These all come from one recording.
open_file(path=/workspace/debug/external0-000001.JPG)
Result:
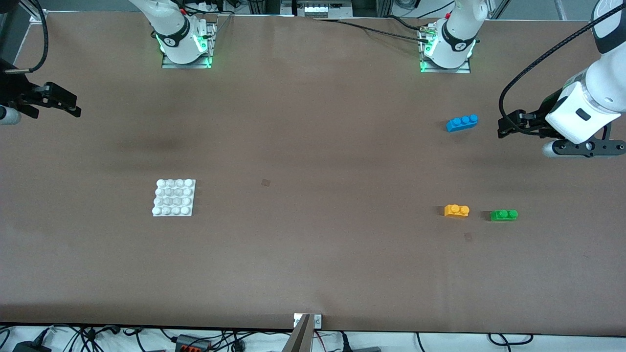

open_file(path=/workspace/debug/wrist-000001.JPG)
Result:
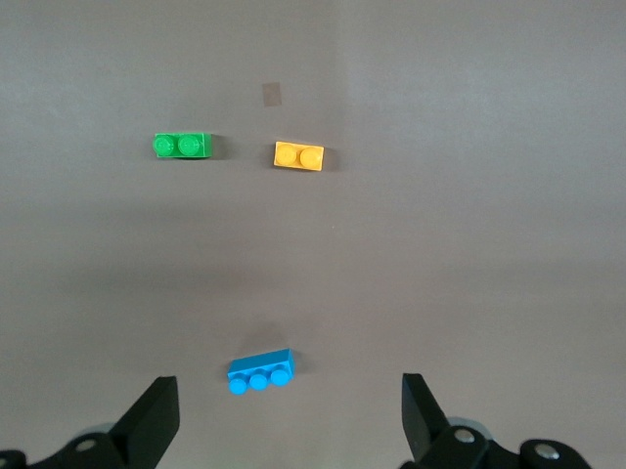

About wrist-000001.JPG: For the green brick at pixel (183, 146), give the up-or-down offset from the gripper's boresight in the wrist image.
Up by 15.1 cm
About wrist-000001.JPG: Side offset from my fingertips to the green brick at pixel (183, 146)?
Left by 15.8 cm
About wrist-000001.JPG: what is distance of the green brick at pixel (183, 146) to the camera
47.7 cm
